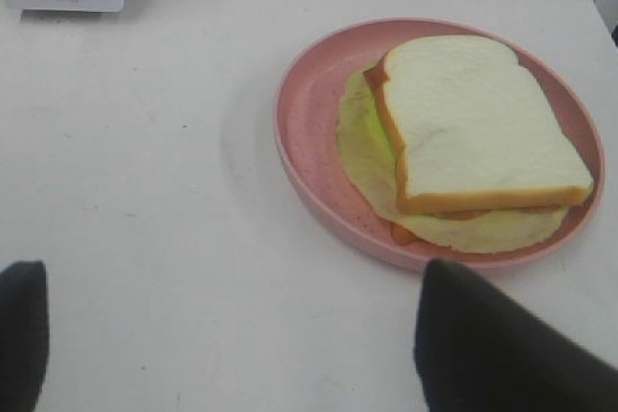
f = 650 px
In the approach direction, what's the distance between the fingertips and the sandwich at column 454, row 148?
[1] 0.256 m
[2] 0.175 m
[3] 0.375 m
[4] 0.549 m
1

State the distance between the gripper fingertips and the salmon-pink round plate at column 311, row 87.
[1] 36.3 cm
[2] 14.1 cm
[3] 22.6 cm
1

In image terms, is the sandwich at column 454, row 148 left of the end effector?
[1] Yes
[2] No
2

